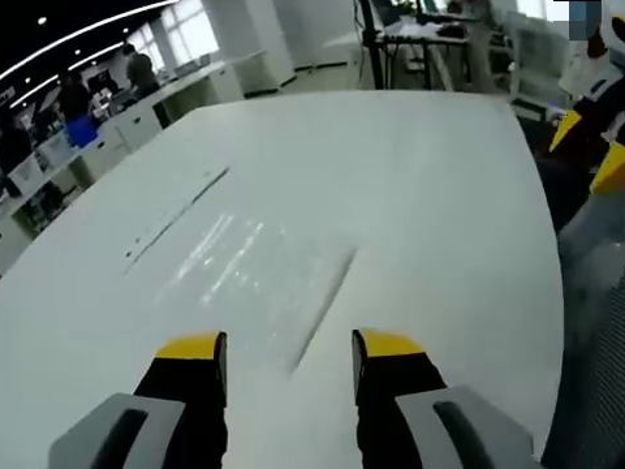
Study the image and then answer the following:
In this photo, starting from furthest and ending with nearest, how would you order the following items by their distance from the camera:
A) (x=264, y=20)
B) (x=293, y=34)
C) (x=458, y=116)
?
(x=293, y=34), (x=264, y=20), (x=458, y=116)

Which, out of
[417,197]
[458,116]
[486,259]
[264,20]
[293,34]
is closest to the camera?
[486,259]

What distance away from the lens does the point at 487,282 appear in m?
0.245

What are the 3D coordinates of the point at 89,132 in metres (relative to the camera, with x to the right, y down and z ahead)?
(-2.079, -0.912, 1.824)

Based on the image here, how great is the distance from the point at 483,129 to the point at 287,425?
575 millimetres

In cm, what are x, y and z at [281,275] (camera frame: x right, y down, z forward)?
(-3.5, 4.8, 31.8)

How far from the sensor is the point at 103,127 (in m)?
2.142

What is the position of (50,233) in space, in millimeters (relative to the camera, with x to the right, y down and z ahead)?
(-818, 26, 576)

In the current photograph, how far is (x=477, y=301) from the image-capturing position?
0.769ft

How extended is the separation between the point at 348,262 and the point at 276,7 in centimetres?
564.3

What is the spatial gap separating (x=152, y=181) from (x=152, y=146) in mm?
360

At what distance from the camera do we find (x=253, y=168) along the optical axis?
0.521m

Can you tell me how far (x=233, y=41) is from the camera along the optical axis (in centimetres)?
390.7

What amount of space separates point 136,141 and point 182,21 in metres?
4.251

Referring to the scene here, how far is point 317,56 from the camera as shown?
14.437 ft

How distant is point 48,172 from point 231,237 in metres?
2.452

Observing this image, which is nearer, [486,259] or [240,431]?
[240,431]

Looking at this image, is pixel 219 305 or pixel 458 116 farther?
pixel 458 116

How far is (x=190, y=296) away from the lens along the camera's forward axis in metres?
0.319

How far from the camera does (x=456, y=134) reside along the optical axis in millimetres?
454

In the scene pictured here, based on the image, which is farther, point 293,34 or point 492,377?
point 293,34

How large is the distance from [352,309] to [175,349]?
206mm

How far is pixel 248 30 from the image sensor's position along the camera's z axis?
368.1 cm
